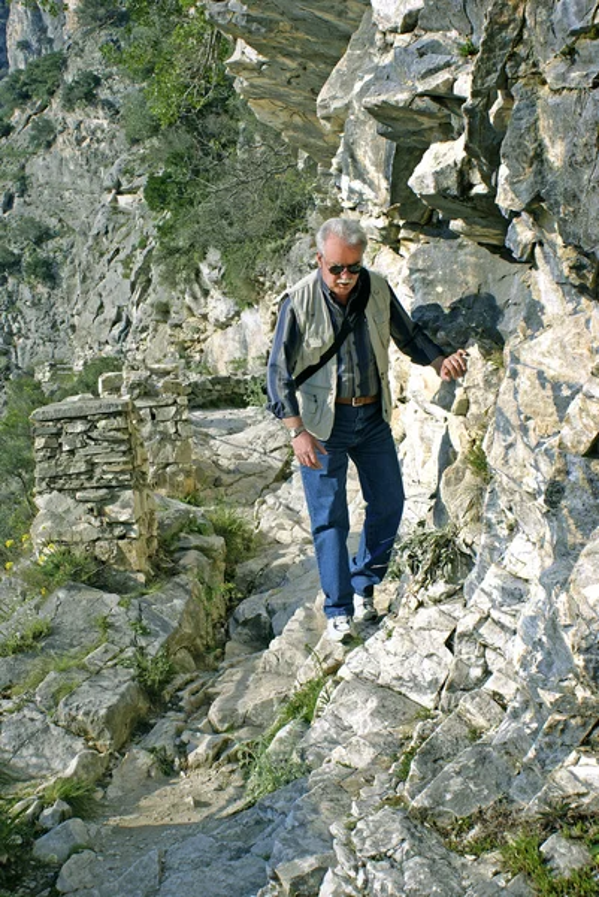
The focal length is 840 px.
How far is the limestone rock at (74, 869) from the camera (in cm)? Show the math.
Opposite edges: (74, 853), (74, 893)
Actual size ≈ 17.9 cm
Size in pixels = 893 - 853 = 40 px
Depth = focal length · actual size / size in pixels = 840 · 17.9 / 40 = 375.9 cm
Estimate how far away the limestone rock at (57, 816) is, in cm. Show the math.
Opposite edges: (39, 826), (69, 805)
Actual size ≈ 18.9 cm
Size in pixels = √((69 - 39)² + (826 - 805)²) = 37 px
Depth = focal length · actual size / size in pixels = 840 · 18.9 / 37 = 429.1 cm
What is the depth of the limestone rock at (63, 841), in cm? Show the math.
Opposite edges: (35, 857), (89, 826)
Actual size ≈ 30.1 cm
Size in pixels = √((89 - 35)² + (857 - 826)²) = 62 px
Depth = focal length · actual size / size in pixels = 840 · 30.1 / 62 = 407.8 cm
